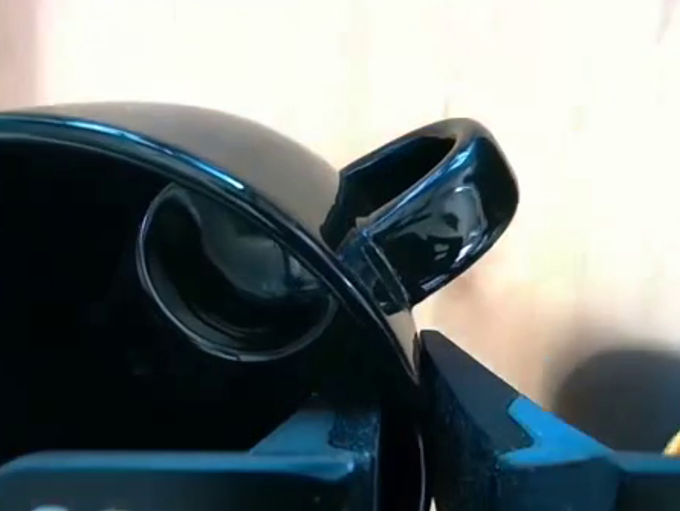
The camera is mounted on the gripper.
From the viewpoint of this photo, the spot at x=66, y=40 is 30.0 centimetres away.
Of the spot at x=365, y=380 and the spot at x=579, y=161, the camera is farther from the spot at x=579, y=161.
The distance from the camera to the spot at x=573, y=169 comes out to 32.2 centimetres.
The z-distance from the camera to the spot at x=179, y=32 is 30.4 centimetres.
